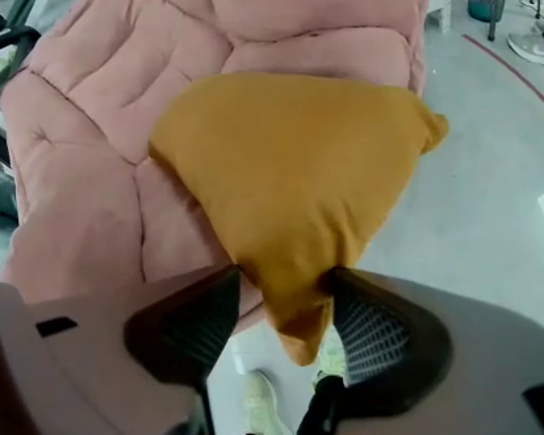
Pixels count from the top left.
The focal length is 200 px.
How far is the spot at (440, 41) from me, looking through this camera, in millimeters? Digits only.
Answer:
439
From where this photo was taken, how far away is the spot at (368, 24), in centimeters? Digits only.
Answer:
13.2
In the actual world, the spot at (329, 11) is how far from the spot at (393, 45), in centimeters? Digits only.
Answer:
9.0
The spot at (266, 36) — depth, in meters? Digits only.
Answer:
0.241
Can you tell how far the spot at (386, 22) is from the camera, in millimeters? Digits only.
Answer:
120
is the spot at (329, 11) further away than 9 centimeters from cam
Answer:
Yes
